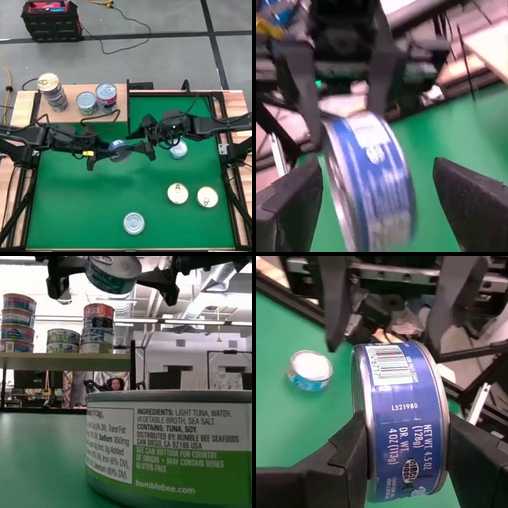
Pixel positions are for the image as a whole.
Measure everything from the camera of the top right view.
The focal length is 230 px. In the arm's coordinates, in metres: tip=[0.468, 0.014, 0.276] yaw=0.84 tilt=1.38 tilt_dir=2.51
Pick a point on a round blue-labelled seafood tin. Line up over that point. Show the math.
Round blue-labelled seafood tin: pixel (369, 178)
Where the gripper would land: (385, 174)
Offset right in the image: about -0.008 m
Offset up in the image: about 0.000 m
Image right, in the arm's axes = (cos(yaw), sin(yaw)) = (cos(0.84), sin(0.84)) = (0.667, 0.745)
Image up, in the arm's axes = (-sin(yaw), cos(yaw)) = (-0.745, 0.667)
Move = offset right * image right + offset up * image up = -0.008 * (0.667, 0.745) + 0.000 * (-0.745, 0.667) = (-0.005, -0.006) m
Goal = tip + move = (0.468, 0.014) + (-0.005, -0.006) = (0.463, 0.008) m
Distance to move = sqrt((-0.005)^2 + (-0.006)^2) = 0.008 m
Lined up before the move (within 0.02 m)? 0.008 < 0.02, so yes
